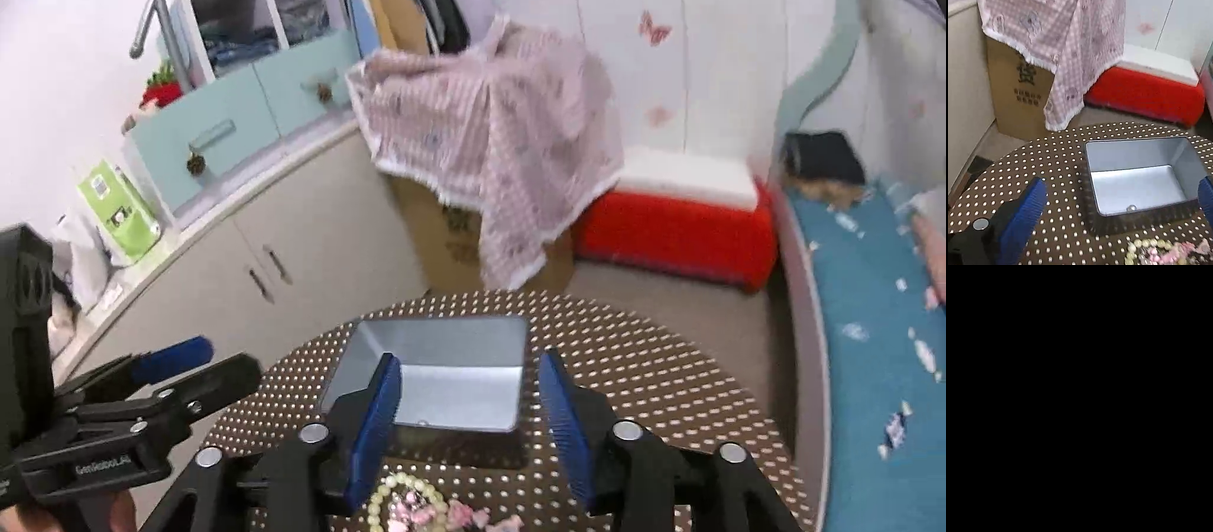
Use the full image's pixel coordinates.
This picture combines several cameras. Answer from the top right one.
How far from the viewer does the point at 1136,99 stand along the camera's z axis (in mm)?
1365

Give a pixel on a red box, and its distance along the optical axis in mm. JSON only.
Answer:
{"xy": [1148, 91], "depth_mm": 1305}

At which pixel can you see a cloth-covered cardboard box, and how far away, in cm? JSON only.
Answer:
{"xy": [1051, 37], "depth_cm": 75.8}

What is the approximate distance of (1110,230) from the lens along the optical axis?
0.232m

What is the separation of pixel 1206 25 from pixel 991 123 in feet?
5.021

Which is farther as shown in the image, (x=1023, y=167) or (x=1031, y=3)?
(x=1031, y=3)

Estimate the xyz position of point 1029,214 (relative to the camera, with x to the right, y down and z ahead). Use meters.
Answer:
(-0.025, 0.038, 0.099)

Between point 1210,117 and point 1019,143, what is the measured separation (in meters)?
1.349

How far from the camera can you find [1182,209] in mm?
223

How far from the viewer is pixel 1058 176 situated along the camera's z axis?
302 mm

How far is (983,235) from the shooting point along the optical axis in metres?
0.073

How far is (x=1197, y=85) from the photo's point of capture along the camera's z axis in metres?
1.230

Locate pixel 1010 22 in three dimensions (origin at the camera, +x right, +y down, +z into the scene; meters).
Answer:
(-0.298, -0.429, 0.788)

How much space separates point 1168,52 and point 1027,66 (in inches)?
40.87

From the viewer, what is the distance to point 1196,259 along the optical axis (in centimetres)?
21.7

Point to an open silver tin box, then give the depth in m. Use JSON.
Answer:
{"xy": [1141, 174], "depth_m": 0.310}

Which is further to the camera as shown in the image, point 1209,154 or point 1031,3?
point 1031,3

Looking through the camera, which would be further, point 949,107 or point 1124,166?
point 949,107

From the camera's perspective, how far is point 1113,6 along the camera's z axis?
3.389ft

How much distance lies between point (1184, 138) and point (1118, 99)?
3.773ft
